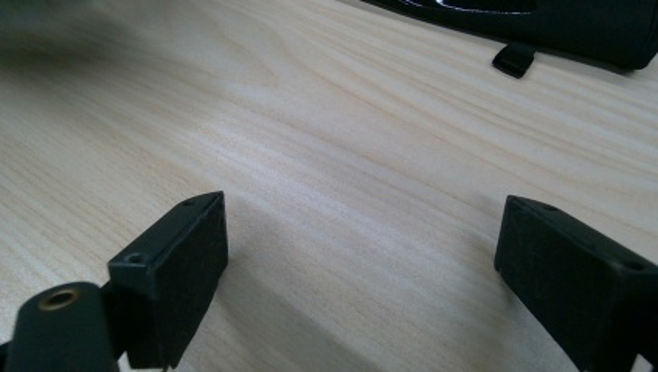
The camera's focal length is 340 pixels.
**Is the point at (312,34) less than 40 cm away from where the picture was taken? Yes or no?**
Yes

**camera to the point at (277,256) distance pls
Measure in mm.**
Approx. 106 mm

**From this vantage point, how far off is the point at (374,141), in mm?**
Approx. 126 mm

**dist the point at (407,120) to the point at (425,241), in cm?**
Approx. 4.9 cm

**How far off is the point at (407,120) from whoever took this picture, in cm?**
Approx. 13.1 cm

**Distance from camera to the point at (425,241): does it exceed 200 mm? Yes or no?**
No

